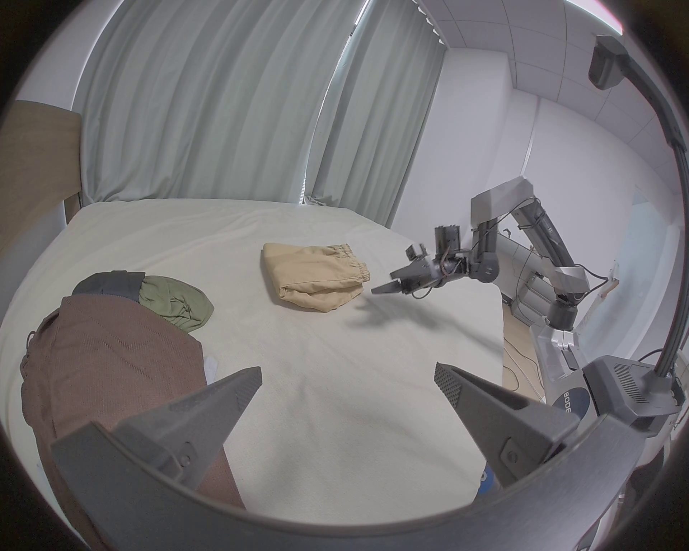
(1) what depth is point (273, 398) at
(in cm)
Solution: around 20.0 cm
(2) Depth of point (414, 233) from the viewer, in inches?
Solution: around 86.3 in
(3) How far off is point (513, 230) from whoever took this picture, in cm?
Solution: around 178.8 cm
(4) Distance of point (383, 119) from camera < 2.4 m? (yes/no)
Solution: yes
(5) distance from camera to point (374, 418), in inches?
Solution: around 8.2 in
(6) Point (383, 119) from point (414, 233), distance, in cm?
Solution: around 132.2 cm
